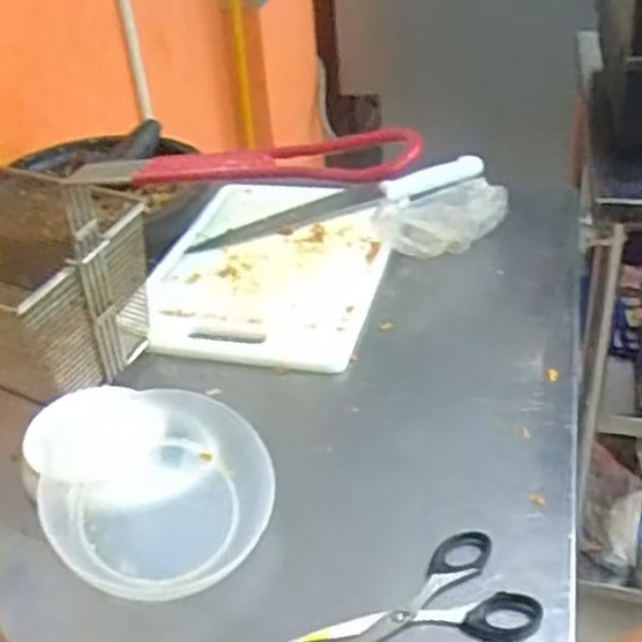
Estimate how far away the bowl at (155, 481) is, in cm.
59.1
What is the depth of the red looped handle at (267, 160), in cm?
51.5
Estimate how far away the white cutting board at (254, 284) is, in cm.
90.0
